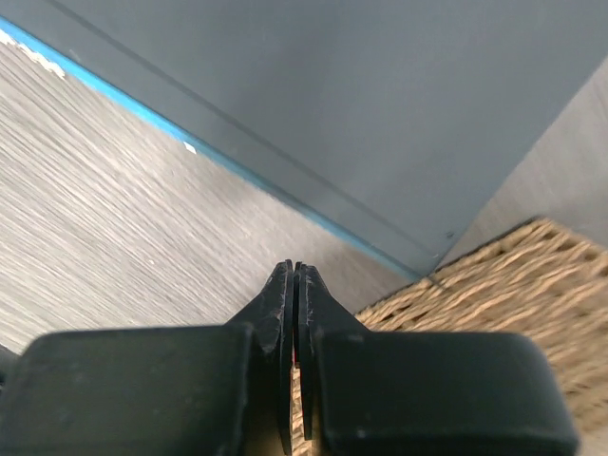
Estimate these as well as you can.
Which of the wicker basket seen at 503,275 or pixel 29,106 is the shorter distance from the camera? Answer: Pixel 29,106.
